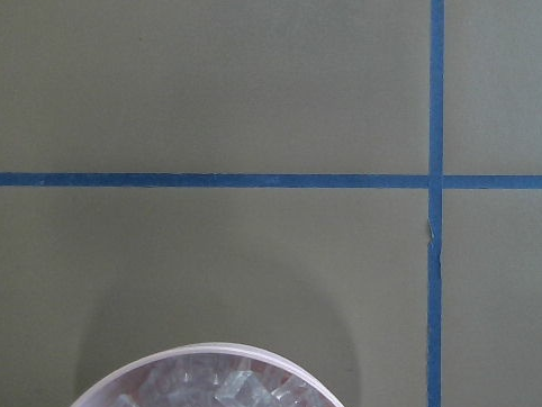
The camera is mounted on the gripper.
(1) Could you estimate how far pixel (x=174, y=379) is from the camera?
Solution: 33.0 centimetres
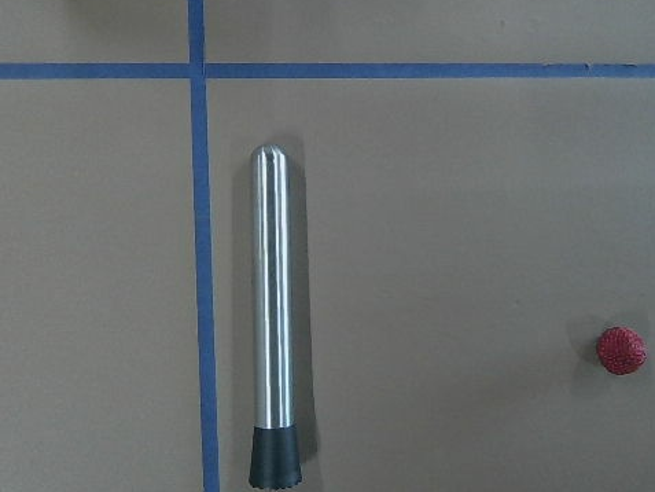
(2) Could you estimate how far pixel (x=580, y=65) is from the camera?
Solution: 43.4 centimetres
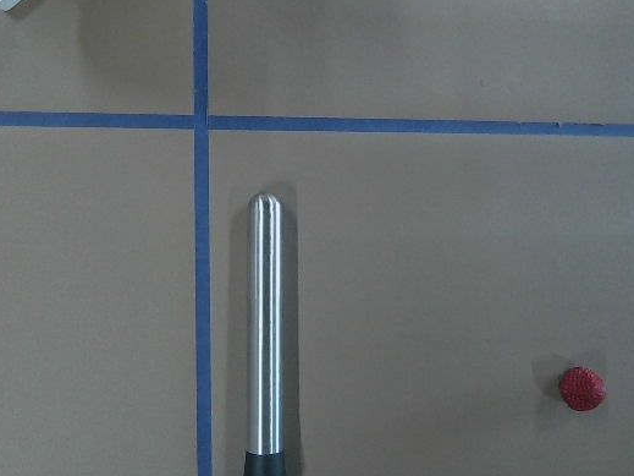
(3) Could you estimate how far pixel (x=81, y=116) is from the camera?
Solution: 38.2 centimetres
